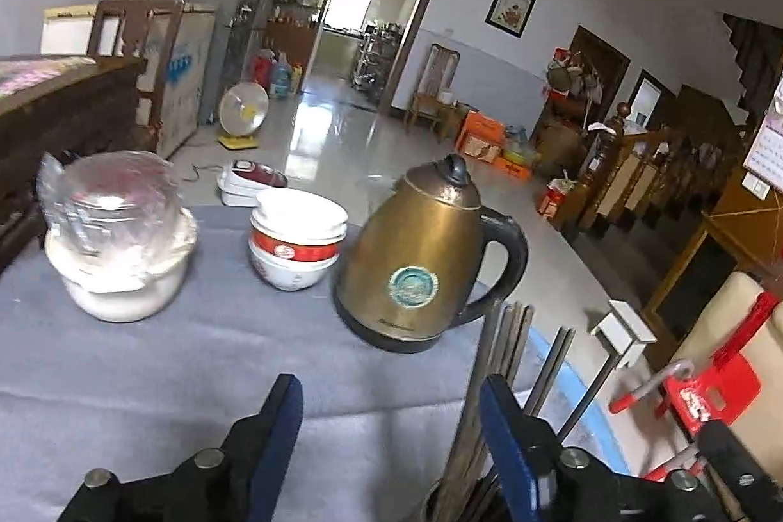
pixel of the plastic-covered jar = (120, 245)
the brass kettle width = 22.0 cm
